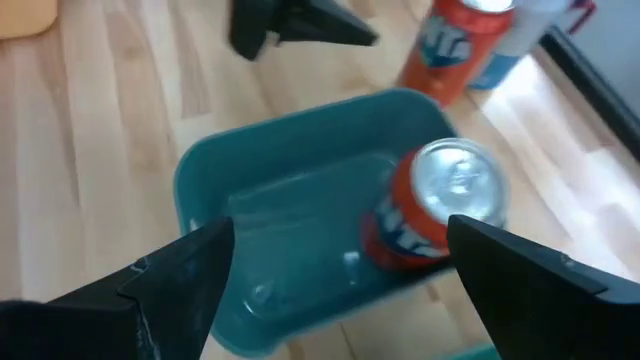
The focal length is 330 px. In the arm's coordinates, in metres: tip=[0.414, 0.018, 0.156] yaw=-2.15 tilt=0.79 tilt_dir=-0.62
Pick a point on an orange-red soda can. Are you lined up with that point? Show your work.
Orange-red soda can: at (436, 209)
Spot straight below the gripper: (322, 289)
Offset right in the image ≈ 0.053 m
Offset up in the image ≈ 0.027 m
Image right, in the arm's axes = (cos(yaw), sin(yaw)) = (cos(-2.15), sin(-2.15)) = (-0.547, -0.837)
Image up, in the arm's axes = (-sin(yaw), cos(yaw)) = (0.837, -0.547)
Move = offset right * image right + offset up * image up = 0.053 * (-0.547, -0.837) + 0.027 * (0.837, -0.547) = (-0.006, -0.059) m
Target = tip + move = (0.414, 0.018) + (-0.006, -0.059) = (0.408, -0.041) m
Length of the move = sqrt((-0.006)^2 + (-0.059)^2) = 0.059 m
Lined up (within 0.02 m)? 0.059 >= 0.02, so no
